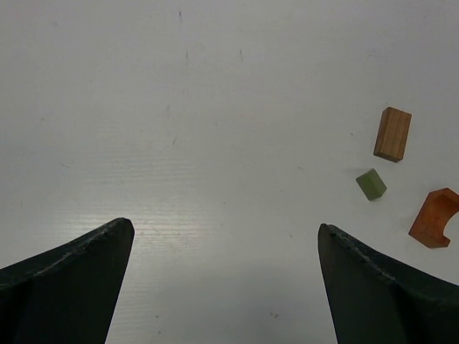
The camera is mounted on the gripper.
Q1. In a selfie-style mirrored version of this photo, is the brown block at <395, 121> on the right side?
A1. no

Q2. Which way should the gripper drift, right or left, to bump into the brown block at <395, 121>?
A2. right

